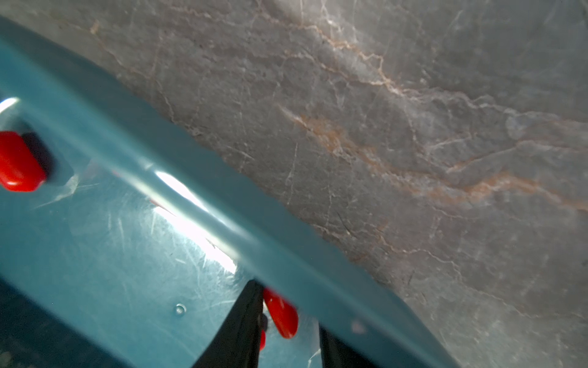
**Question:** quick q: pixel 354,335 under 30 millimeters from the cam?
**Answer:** No.

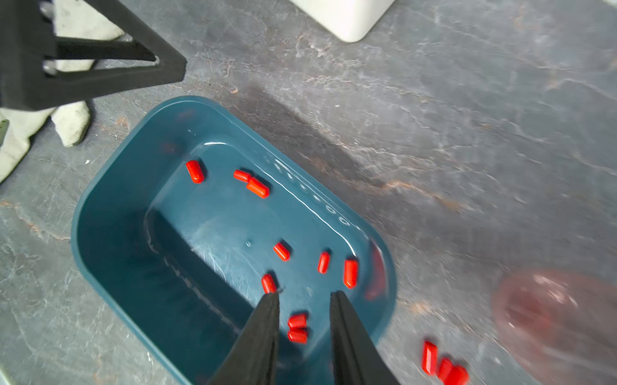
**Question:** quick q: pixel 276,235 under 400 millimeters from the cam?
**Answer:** Yes.

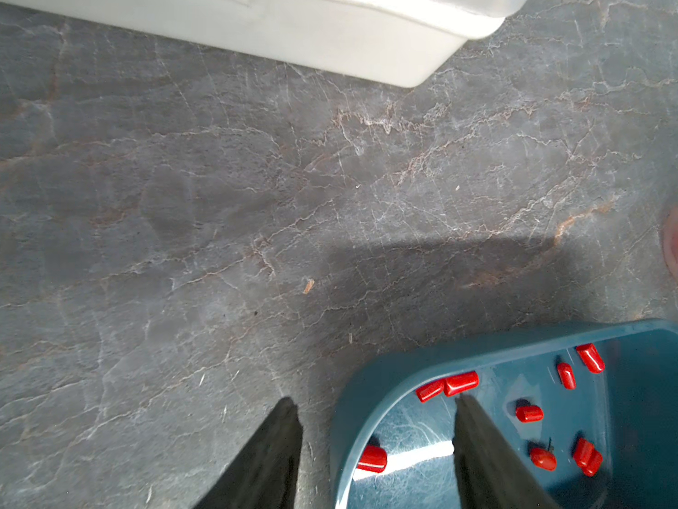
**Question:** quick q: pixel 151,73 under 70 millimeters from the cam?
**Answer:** No.

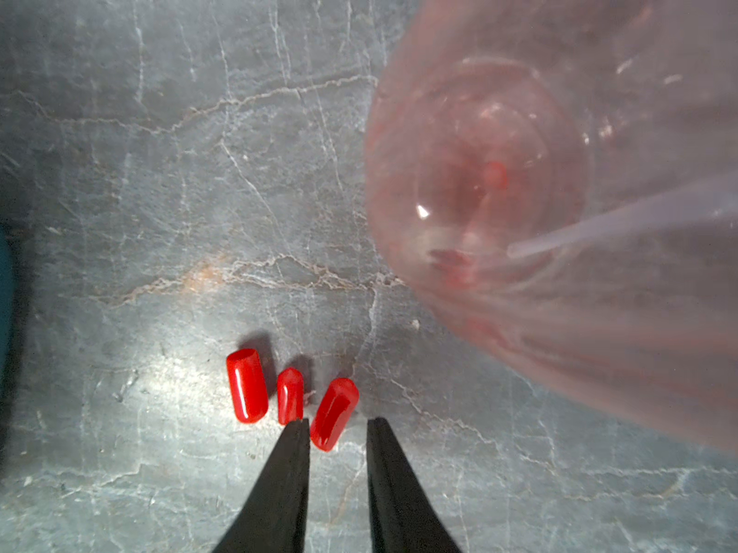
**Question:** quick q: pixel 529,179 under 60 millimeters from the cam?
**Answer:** No.

